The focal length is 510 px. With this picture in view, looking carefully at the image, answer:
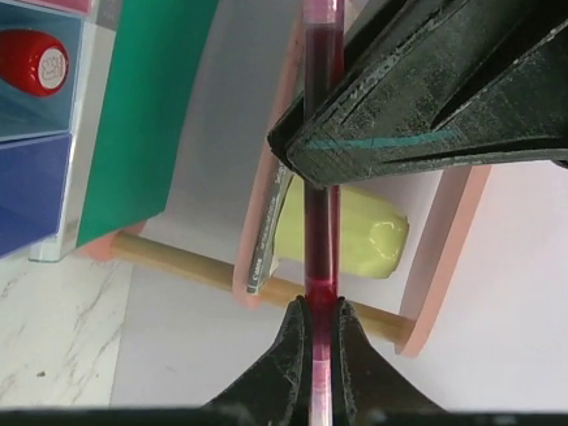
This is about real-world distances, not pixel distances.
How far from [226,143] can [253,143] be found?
1.33 inches

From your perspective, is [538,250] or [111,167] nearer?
[111,167]

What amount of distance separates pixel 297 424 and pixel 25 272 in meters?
0.474

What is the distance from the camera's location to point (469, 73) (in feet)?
0.394

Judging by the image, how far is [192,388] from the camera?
718 mm

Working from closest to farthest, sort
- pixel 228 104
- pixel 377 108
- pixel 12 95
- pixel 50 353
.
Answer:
pixel 377 108, pixel 12 95, pixel 50 353, pixel 228 104

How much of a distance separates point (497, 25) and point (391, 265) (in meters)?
0.340

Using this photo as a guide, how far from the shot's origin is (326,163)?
0.394ft

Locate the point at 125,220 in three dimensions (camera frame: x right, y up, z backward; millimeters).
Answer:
(-166, -9, -554)

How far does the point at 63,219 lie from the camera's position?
42.2 cm

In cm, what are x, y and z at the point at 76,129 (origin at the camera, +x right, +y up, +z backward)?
(-15.8, 6.3, -40.9)

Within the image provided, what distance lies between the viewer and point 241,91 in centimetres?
61.6

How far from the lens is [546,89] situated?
127 millimetres

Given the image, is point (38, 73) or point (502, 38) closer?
point (502, 38)

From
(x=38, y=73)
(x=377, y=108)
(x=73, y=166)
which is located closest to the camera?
(x=377, y=108)

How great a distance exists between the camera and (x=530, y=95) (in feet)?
0.414

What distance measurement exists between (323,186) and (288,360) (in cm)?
4.5

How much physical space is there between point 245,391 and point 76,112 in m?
0.368

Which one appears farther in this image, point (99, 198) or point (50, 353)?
point (50, 353)

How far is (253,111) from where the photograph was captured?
24.31 inches

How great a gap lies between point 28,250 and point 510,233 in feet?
1.654

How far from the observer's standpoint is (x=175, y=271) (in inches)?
21.33

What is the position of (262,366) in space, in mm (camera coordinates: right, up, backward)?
(-4, -28, -93)
